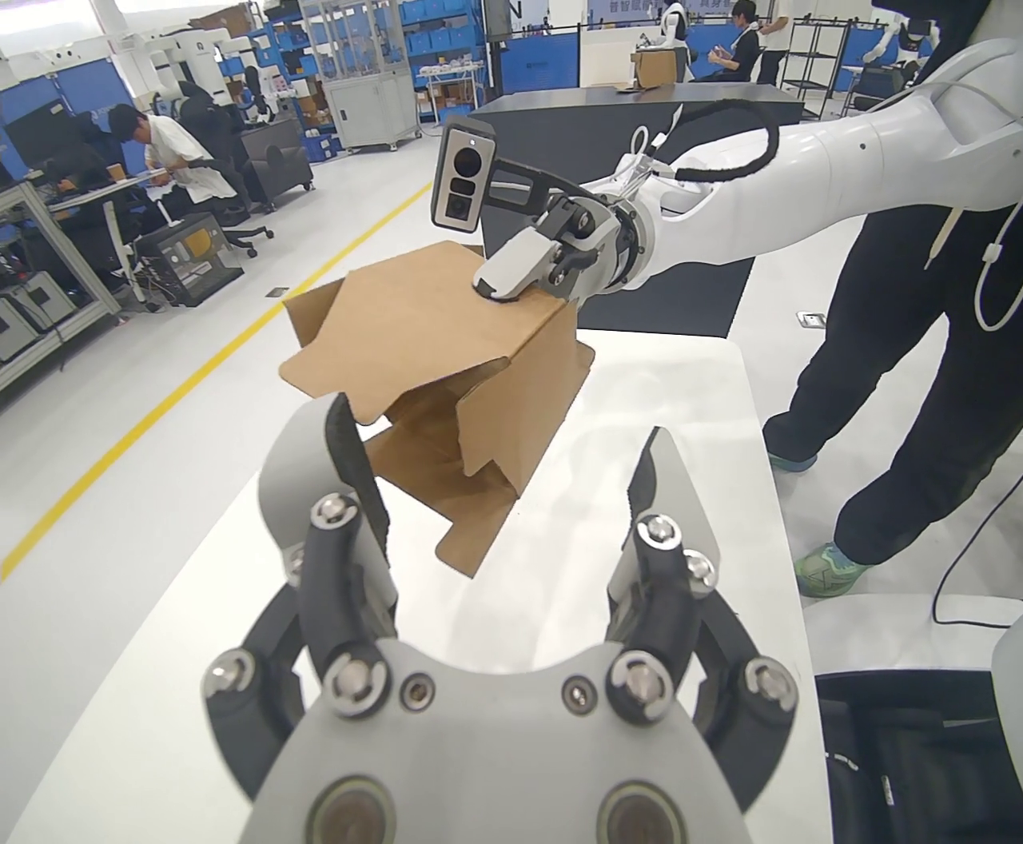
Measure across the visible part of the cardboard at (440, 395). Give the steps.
Physical span ≈ 14.5 cm
Endpoints: (287, 309), (542, 453)
Span in the image = √((542 - 287)² + (453 - 309)²) = 293 px
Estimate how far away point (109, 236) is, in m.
2.17
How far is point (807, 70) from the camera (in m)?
3.99
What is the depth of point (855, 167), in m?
0.27
